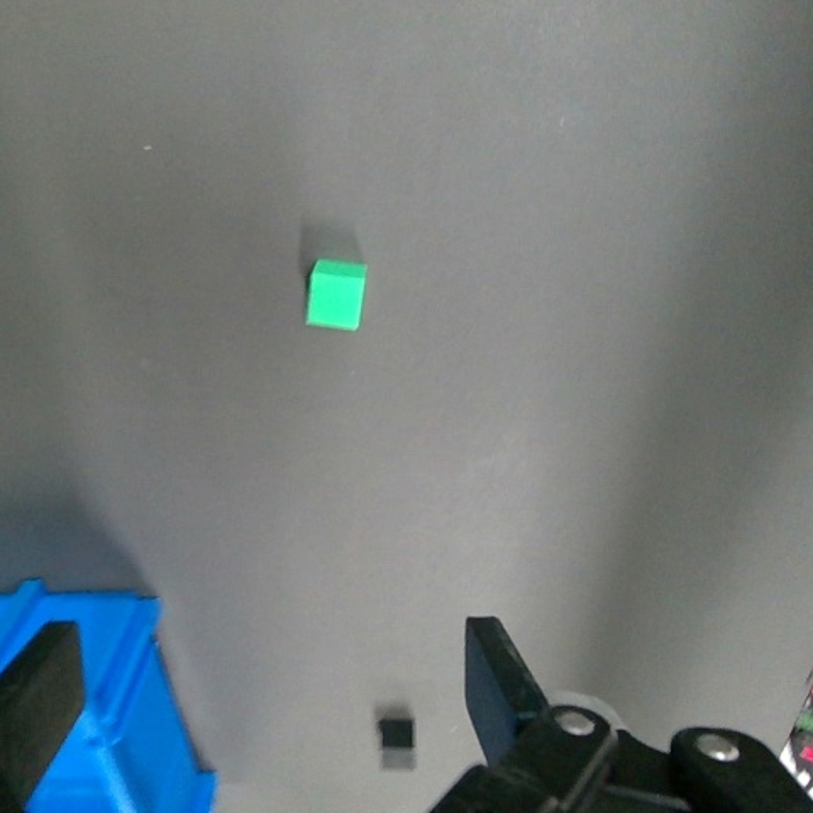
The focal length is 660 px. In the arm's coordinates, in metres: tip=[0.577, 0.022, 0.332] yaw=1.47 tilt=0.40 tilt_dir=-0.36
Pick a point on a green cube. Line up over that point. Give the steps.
Green cube: pixel (336, 288)
Where the gripper would land: (347, 295)
Gap right in the picture ≈ -0.008 m
Gap up in the picture ≈ 0.004 m
Picture right, in the arm's axes = (cos(yaw), sin(yaw)) = (cos(1.47), sin(1.47)) = (0.101, 0.995)
Picture up, in the arm's axes = (-sin(yaw), cos(yaw)) = (-0.995, 0.101)
Move = gap right * picture right + gap up * picture up = -0.008 * (0.101, 0.995) + 0.004 * (-0.995, 0.101) = (-0.005, -0.008) m
New position = tip + move = (0.577, 0.022) + (-0.005, -0.008) = (0.572, 0.014) m
Length of the move = sqrt((-0.005)^2 + (-0.008)^2) = 0.009 m
Lined up already (within 0.02 m)? 0.009 < 0.02, so yes
